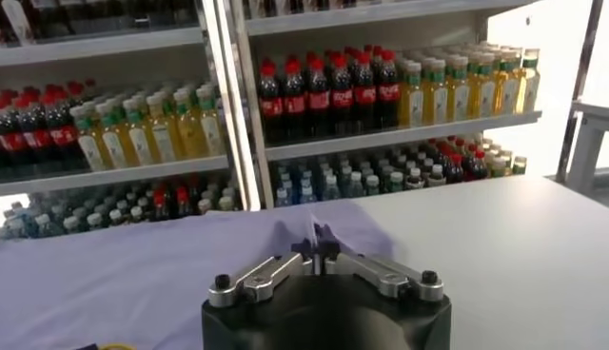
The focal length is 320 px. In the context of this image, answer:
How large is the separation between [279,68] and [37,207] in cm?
97.6

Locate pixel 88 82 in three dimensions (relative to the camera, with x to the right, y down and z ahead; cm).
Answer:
(-76.4, -33.5, 108.4)

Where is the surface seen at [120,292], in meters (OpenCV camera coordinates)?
(-0.193, 0.117, 0.322)

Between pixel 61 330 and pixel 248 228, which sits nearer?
pixel 61 330

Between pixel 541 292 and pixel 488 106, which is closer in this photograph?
pixel 541 292

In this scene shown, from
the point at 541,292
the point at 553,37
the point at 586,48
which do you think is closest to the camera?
the point at 541,292

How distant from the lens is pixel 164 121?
3.036ft

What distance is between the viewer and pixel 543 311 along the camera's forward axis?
0.248 m

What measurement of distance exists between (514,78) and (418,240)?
2.824ft

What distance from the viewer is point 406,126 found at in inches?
38.71

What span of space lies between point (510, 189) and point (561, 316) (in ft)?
0.733

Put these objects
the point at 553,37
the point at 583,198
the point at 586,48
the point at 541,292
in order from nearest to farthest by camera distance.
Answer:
the point at 541,292, the point at 583,198, the point at 586,48, the point at 553,37

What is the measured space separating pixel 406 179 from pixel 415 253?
0.736 meters

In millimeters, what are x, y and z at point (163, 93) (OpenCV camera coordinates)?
(-441, -259, 955)

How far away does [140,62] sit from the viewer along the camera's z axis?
3.848 ft

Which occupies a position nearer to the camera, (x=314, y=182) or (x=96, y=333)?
(x=96, y=333)

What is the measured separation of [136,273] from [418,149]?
3.516ft

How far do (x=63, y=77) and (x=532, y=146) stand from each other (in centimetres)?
176.4

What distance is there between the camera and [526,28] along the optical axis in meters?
1.033

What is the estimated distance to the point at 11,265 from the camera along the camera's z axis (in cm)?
38.6

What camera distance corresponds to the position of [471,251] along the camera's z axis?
32.2 centimetres

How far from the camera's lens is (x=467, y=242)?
33.7 cm

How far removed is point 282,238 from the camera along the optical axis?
36.8cm
